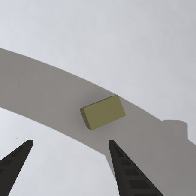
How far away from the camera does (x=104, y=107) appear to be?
0.768ft

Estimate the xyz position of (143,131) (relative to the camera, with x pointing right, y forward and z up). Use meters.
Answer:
(0.085, 0.292, -0.062)

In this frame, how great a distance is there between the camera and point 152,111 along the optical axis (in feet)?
0.987

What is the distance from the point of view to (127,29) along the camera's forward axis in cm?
30.3

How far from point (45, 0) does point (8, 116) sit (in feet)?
0.696

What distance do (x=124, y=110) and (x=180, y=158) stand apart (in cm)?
14.7

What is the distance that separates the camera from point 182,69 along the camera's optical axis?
329mm

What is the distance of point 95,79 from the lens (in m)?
0.276

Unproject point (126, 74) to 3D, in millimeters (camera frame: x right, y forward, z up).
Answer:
(55, 293, 45)

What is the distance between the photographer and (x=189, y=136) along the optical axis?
31.8 cm

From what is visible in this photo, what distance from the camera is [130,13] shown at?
30.8 centimetres

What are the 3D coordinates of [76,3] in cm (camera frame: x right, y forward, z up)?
(-3.9, 27.9, 17.5)

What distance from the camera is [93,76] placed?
0.903 ft

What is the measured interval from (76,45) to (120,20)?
10.5 centimetres

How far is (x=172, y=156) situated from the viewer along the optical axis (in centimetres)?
30.4

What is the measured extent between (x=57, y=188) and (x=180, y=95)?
28.9 cm
